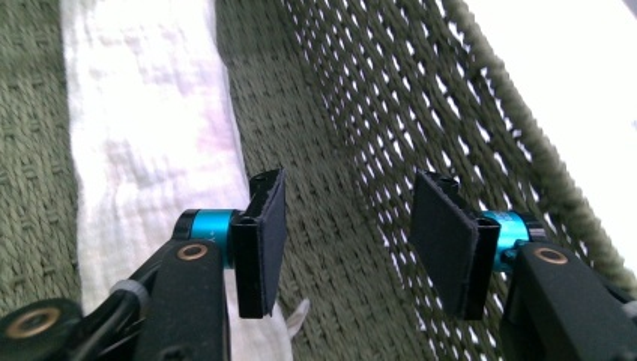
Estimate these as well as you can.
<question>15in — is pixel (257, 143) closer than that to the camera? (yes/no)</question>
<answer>Yes</answer>
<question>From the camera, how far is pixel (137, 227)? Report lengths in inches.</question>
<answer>5.9</answer>
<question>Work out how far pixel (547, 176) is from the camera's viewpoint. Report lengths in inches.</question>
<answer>4.2</answer>
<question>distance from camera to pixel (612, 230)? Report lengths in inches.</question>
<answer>11.4</answer>
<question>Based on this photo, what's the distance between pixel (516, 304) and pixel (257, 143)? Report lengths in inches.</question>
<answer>6.3</answer>
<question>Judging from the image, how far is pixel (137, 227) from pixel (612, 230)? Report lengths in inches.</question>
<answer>14.7</answer>
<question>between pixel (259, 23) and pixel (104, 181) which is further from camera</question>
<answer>pixel (259, 23)</answer>
